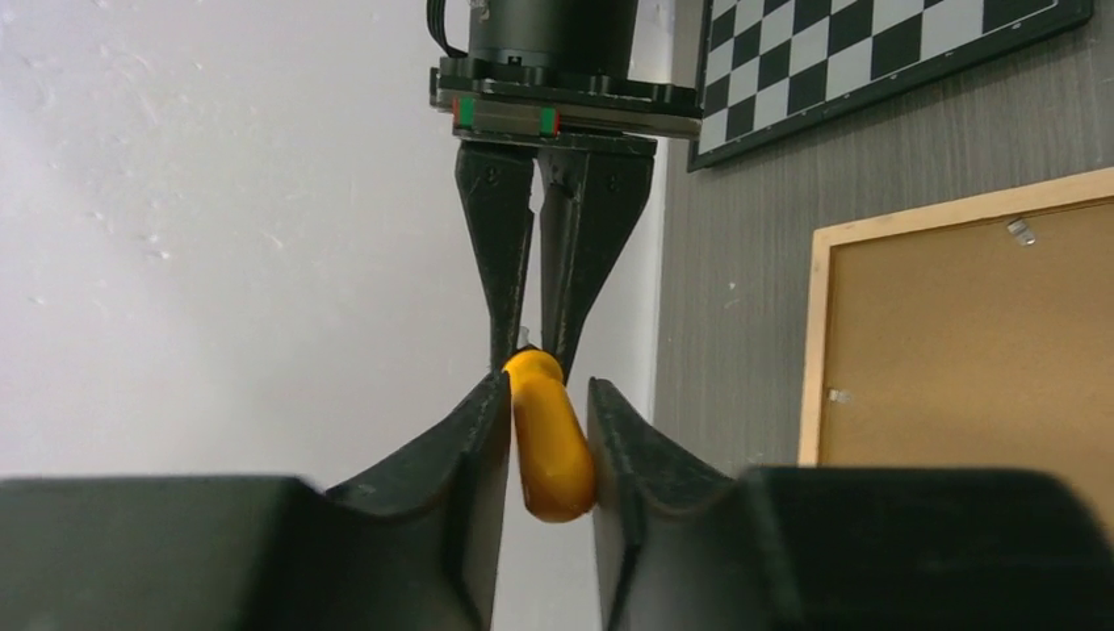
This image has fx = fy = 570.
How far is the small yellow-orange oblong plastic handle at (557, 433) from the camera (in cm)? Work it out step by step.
Actual size ~ 1.4 cm
Edges: (516, 439), (581, 430)
Size in the image = sqrt((581 - 516)**2 + (439 - 430)**2) = 66 px
Depth = focal length * actual size / size in the image = 570 * 1.4 / 66 = 12.1 cm
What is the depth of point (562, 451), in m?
0.117
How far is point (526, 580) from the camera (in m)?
0.552
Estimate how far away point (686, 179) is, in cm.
60.4
